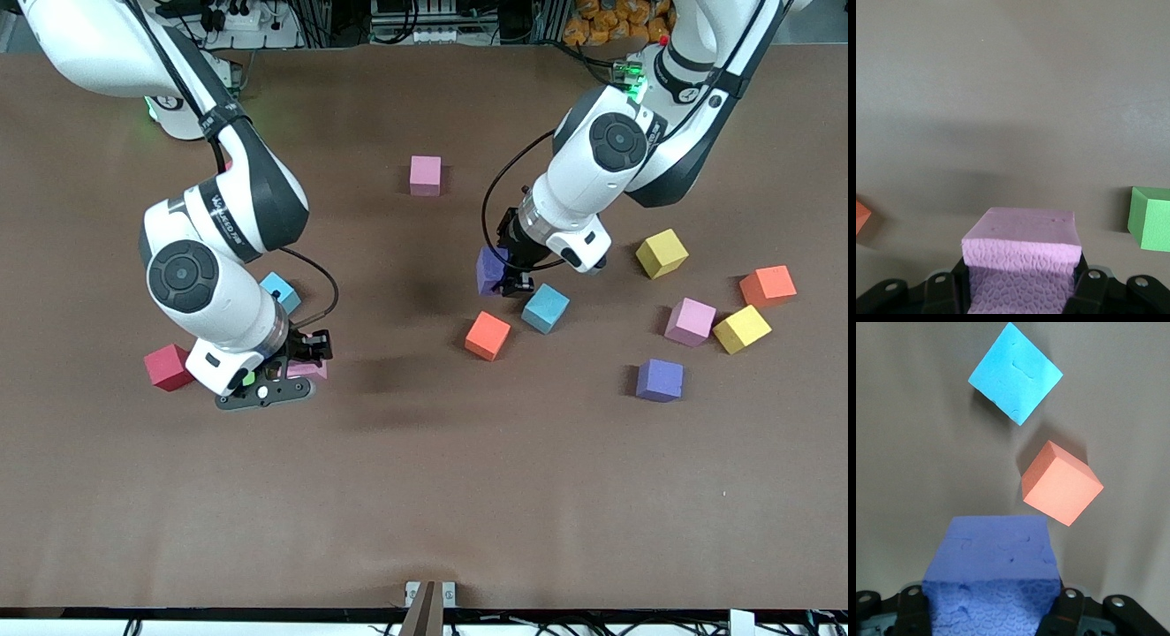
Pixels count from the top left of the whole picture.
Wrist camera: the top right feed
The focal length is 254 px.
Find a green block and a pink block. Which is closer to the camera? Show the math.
Green block: pixel (1165, 219), depth: about 28.3 cm
Pink block: pixel (1021, 255), depth: about 12.3 cm
Depths: 12.3 < 28.3
Answer: pink block
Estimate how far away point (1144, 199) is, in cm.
29.3
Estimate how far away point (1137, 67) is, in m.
0.319
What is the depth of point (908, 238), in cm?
38.1
